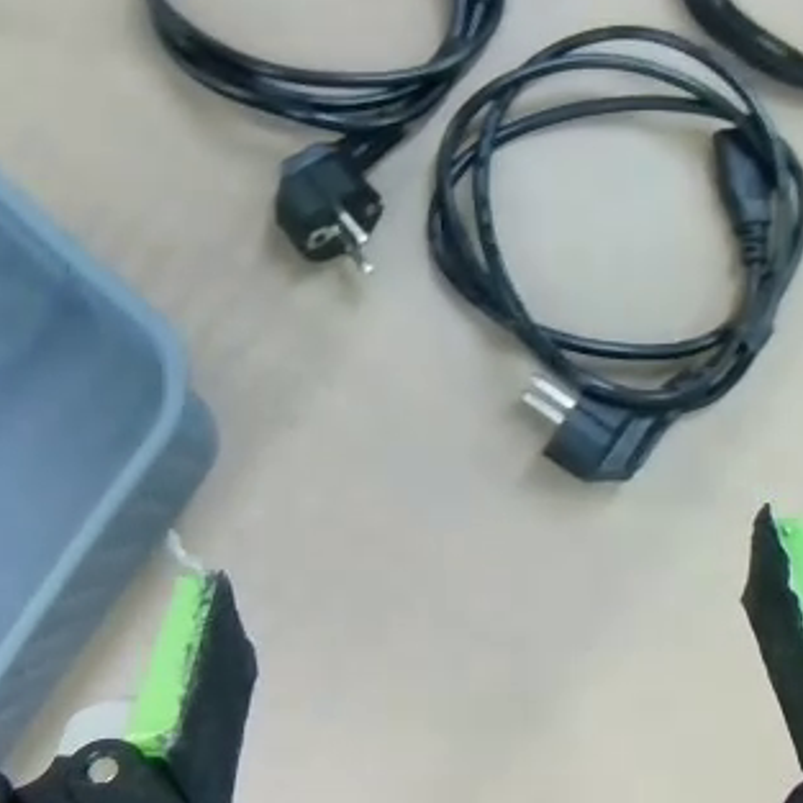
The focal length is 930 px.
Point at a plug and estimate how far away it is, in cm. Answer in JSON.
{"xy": [332, 209], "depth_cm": 33.9}
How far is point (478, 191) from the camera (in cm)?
36.4
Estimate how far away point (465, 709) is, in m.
0.34
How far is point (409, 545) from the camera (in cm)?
34.8
